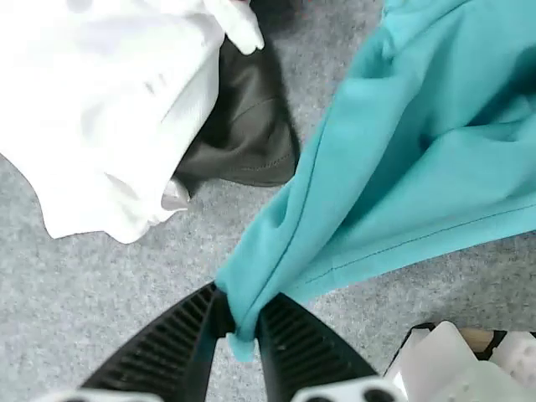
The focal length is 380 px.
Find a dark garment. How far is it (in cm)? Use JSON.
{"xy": [252, 138], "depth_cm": 22.0}
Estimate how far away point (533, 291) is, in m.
0.224
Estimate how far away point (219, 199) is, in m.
0.251
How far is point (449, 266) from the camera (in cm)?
22.9
